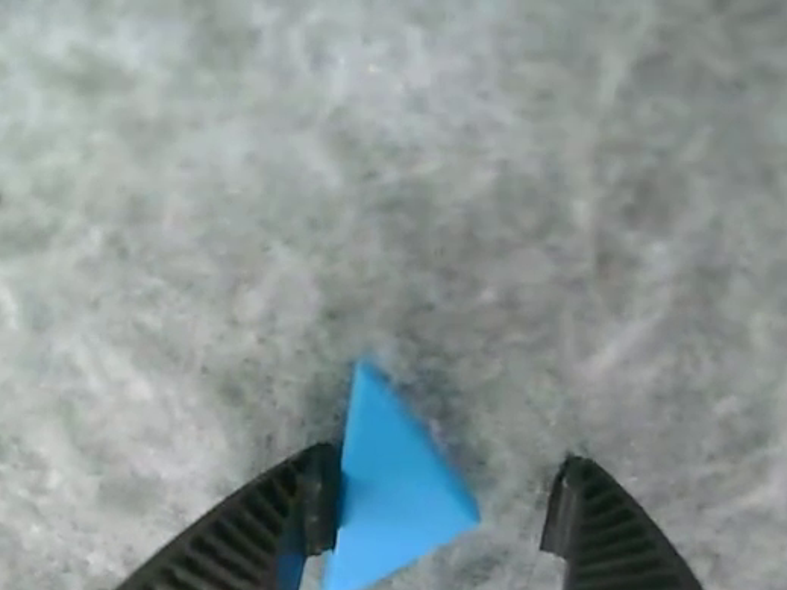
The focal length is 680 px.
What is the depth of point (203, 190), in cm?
10.2
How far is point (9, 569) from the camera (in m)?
0.128
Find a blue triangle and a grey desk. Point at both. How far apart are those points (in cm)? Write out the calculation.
Blue triangle: at (388, 499), depth ~ 11.5 cm
Grey desk: at (119, 179), depth ~ 10.1 cm
Gap in the image plane ~ 6.4 cm
Depth gap = 11.5 - 10.1 = 1.4 cm
Distance = sqrt(gap in the image plane**2 + depth gap**2) = sqrt(6.4**2 + 1.4**2) = 6.6 cm
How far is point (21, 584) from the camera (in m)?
0.129
